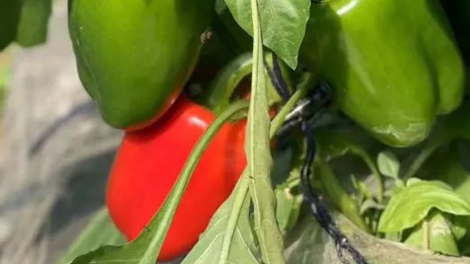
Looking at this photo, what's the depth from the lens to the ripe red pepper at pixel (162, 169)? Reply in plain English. The ripe red pepper at pixel (162, 169) sits 72.4 centimetres from the camera.
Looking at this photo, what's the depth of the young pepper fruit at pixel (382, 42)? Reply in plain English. The young pepper fruit at pixel (382, 42) sits 66.8 centimetres from the camera.
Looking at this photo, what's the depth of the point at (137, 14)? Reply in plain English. The point at (137, 14) sits 65.8 centimetres from the camera.
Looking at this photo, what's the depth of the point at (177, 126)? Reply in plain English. The point at (177, 126) sits 71.9 centimetres from the camera.
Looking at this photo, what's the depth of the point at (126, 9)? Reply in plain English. The point at (126, 9) sits 65.7 centimetres from the camera.
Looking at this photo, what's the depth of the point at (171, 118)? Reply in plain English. The point at (171, 118) sits 72.3 centimetres from the camera.
